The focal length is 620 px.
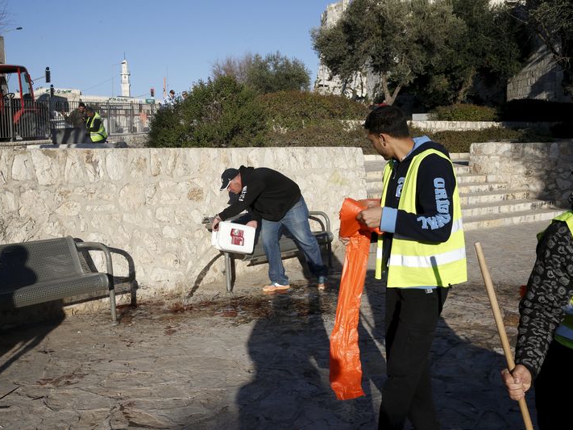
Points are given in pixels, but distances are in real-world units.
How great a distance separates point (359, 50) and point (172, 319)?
86.9ft

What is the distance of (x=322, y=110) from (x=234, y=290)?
44.1 feet

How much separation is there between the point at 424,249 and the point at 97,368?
2.82 metres

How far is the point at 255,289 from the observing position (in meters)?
7.03

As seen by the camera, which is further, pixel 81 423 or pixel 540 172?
pixel 540 172

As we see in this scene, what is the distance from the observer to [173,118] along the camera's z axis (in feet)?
38.0

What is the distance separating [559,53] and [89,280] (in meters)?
22.7

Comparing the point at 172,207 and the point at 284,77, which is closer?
the point at 172,207

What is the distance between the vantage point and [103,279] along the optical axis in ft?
17.8

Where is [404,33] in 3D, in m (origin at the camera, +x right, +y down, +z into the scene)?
(5.80, -8.88, 30.53)

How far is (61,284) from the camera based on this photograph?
522 cm

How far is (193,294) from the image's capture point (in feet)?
22.5

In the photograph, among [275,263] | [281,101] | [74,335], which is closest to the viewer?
[74,335]

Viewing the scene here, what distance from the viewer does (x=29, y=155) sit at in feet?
19.4

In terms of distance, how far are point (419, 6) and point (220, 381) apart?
97.2 ft

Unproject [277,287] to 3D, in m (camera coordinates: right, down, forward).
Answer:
(-0.10, 0.80, 6.87)

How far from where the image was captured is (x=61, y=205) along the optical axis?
611 centimetres

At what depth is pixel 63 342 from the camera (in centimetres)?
523

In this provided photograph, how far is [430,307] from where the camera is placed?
2.94 m

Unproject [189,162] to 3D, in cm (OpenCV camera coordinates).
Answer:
(-110, -59, 703)

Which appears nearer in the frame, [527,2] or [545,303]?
[545,303]

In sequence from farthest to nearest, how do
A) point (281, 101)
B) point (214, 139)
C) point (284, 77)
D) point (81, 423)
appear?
point (284, 77) > point (281, 101) > point (214, 139) > point (81, 423)

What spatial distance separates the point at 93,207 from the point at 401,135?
4.09m
